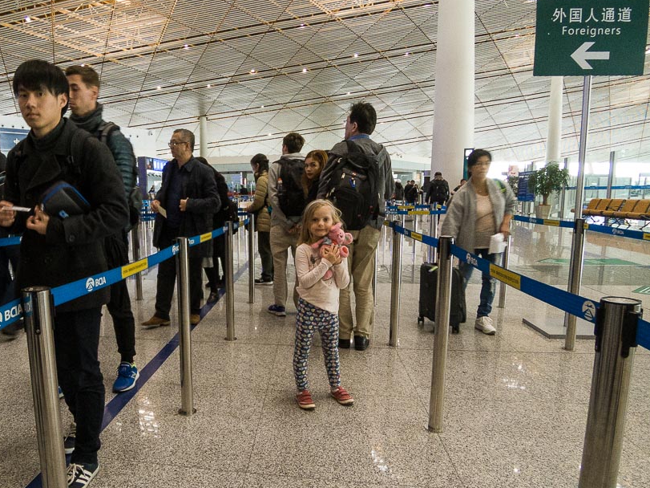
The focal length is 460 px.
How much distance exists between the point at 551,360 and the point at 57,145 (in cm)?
396

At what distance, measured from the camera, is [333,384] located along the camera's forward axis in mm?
3084

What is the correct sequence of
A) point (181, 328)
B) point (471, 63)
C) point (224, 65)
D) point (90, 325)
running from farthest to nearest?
point (224, 65)
point (471, 63)
point (181, 328)
point (90, 325)

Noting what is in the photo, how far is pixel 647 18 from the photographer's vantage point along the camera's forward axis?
4.47m

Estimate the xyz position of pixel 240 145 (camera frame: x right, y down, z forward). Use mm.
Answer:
(-9826, -11230, 50894)

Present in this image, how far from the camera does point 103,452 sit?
2387 mm

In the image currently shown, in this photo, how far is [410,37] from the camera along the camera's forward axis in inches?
1089

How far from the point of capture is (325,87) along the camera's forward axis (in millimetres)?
36496

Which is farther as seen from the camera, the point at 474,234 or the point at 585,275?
the point at 585,275

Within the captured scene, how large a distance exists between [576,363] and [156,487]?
339 cm

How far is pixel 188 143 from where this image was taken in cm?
416

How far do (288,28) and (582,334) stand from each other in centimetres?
2391

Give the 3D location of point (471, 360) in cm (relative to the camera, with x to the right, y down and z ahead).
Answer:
(117, 95, 394)

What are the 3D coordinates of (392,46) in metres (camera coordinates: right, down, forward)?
(3.99, -12.28, 28.62)

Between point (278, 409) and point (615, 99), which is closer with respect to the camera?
point (278, 409)

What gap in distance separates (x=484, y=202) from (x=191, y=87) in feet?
104

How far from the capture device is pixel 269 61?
29126mm

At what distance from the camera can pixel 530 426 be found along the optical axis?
2908 mm

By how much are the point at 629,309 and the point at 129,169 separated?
2.58 m

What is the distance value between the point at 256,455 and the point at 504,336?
3.01 meters

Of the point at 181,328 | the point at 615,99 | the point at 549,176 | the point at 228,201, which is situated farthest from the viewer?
the point at 615,99

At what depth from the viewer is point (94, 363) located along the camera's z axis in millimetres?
2070

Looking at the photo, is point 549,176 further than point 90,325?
Yes
